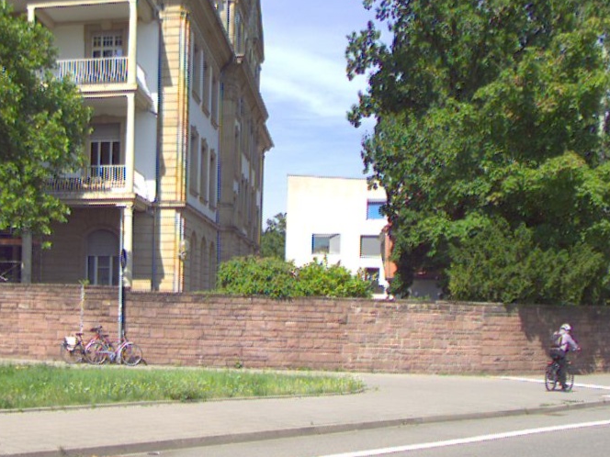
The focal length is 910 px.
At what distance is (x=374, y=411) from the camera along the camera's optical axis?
16.3 metres

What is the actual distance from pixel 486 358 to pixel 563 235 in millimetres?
4518

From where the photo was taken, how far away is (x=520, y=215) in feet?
112

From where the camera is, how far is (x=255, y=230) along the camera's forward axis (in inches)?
2538

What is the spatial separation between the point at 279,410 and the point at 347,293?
555 inches

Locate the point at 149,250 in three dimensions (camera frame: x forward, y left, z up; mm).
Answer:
(39673, 6749, -877)

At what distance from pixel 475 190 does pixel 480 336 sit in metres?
5.09

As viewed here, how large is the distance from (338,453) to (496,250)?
70.3 ft

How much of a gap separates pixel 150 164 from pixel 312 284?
14.0 m

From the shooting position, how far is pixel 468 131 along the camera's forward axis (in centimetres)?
3338

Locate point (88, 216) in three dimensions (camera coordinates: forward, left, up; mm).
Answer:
(39916, 9528, 650)

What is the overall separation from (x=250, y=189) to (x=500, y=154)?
2887 cm

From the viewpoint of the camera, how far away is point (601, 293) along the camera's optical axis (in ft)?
120

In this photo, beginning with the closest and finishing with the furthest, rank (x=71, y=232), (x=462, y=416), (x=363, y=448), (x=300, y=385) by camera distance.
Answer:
(x=363, y=448) < (x=462, y=416) < (x=300, y=385) < (x=71, y=232)

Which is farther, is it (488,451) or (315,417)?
(315,417)

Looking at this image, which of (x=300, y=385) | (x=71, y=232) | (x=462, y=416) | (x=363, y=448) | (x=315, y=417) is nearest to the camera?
(x=363, y=448)

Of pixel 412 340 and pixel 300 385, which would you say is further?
pixel 412 340

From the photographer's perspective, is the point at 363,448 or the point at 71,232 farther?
the point at 71,232

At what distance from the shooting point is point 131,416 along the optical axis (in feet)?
43.6

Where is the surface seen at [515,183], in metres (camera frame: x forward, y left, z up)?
(31.98, -6.54, 1.30)

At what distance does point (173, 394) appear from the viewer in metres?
15.9

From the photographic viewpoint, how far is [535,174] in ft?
102

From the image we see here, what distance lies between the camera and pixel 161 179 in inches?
1571
